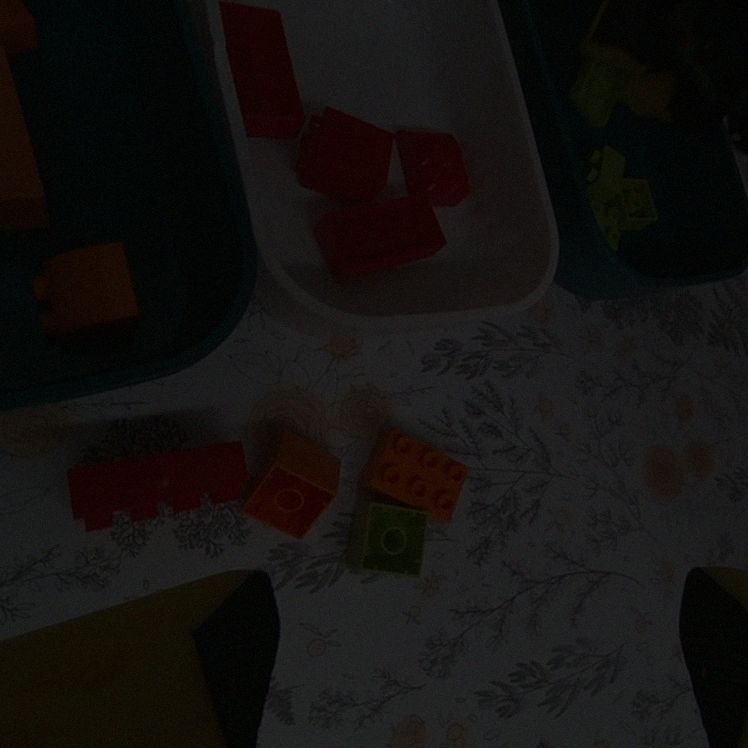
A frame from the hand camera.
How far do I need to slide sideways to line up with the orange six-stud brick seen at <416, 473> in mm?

28 mm to the left

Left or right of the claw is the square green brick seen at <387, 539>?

left

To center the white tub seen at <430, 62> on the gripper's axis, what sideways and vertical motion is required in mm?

26 mm to the left, then 83 mm up

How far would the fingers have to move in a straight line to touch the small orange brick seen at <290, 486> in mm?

195 mm

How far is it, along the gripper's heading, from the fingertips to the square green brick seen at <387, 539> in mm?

164 mm

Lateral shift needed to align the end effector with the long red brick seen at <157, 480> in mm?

124 mm to the left

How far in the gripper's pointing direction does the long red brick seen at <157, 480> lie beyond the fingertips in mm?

126 mm

